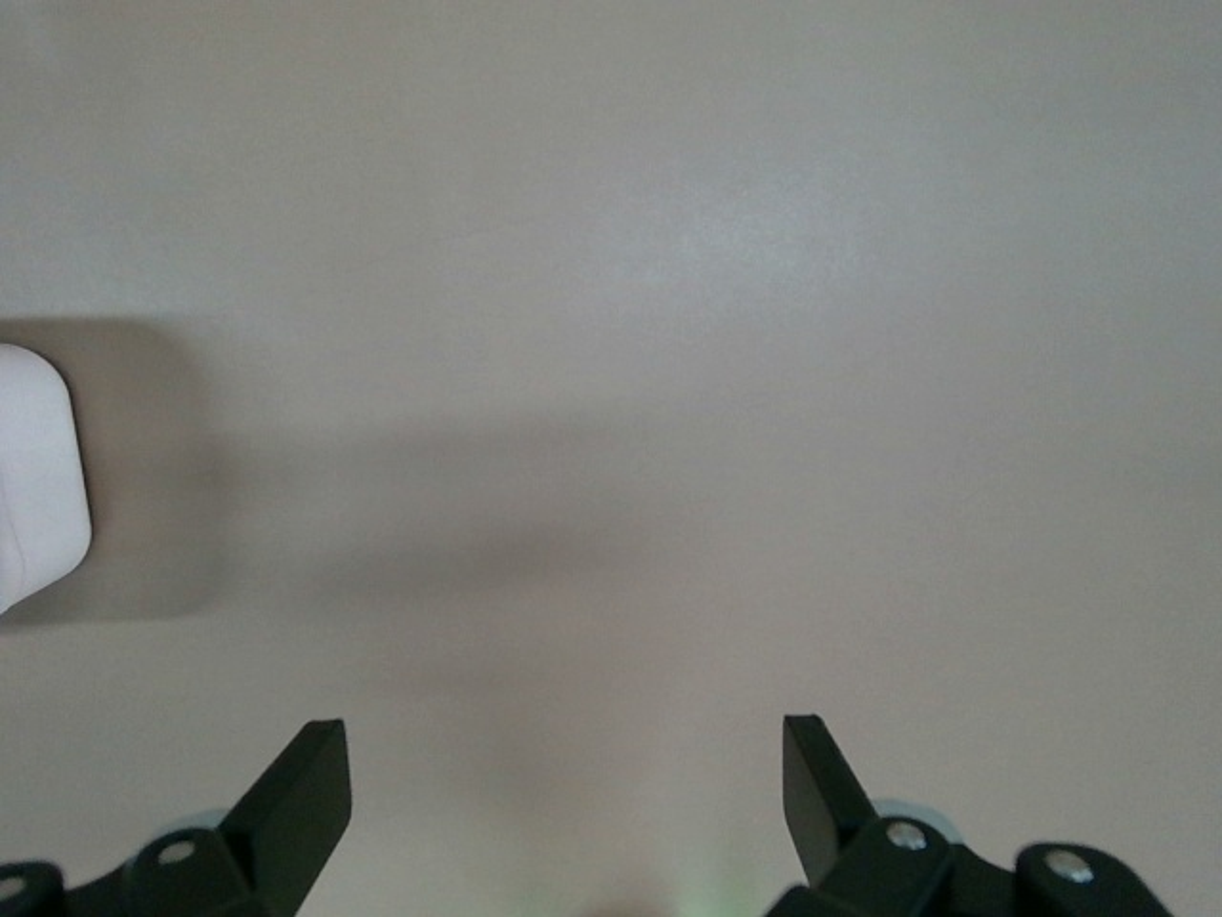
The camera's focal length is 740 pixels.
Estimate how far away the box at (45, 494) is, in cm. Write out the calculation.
Physical size ≈ 17.7 cm
Endpoints: (45, 358), (45, 587)
Size in pixels = 587 − 358 = 229 px
Depth = focal length × physical size ÷ size in pixels = 740 × 17.7 ÷ 229 = 57.2 cm
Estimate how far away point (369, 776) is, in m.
0.666
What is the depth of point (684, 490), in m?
0.609
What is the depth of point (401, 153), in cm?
56.0
